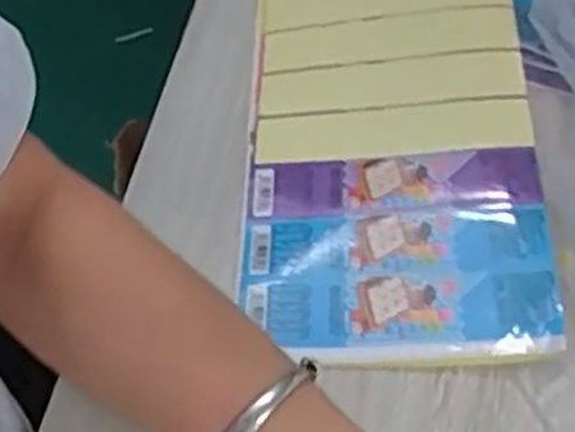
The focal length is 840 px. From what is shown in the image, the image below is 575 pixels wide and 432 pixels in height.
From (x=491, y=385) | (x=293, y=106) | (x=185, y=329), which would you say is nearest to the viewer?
(x=185, y=329)

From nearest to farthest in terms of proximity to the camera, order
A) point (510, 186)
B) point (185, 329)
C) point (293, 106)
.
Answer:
1. point (185, 329)
2. point (510, 186)
3. point (293, 106)

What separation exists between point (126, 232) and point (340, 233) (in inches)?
6.56

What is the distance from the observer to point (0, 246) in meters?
0.335

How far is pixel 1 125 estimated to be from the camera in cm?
31.2

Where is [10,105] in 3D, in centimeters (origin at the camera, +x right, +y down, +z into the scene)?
(-10.2, -4.1, 31.5)

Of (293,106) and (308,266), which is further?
(293,106)

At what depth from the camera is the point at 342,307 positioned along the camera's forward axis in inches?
17.91

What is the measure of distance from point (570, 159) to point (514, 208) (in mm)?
59

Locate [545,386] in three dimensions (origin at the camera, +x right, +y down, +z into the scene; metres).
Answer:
(0.132, 0.087, 0.422)

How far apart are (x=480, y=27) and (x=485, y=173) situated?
0.126m

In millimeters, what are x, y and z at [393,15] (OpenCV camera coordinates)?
(74, -138, 581)

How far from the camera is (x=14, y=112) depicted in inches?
12.47

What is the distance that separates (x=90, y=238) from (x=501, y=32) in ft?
1.125

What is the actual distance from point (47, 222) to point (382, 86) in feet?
0.915

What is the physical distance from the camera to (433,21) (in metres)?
0.575

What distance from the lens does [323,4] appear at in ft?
1.984

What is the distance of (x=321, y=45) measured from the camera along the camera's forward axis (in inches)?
22.90

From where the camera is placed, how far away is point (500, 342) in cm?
43.7

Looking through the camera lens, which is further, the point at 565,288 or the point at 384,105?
the point at 384,105

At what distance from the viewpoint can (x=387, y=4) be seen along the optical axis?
586mm

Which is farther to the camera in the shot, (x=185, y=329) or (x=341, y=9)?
(x=341, y=9)

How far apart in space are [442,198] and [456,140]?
0.156 ft
